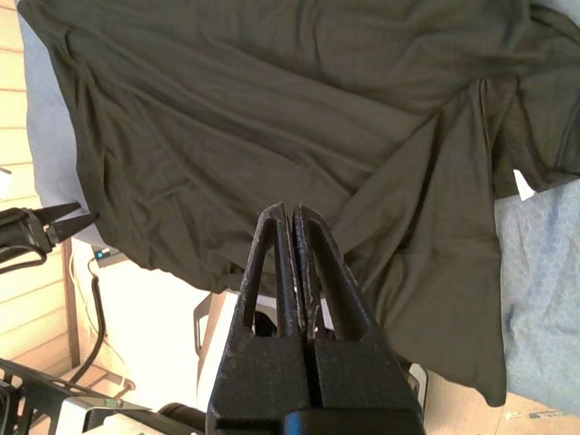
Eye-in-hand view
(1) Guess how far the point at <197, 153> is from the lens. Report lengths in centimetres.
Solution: 48.3
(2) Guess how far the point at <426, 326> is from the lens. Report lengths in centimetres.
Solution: 42.8
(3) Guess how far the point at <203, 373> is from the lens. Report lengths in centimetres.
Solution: 102.8
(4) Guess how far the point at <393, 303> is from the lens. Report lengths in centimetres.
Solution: 43.4
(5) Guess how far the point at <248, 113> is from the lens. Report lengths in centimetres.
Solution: 44.2
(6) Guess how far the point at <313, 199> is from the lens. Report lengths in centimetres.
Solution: 43.8
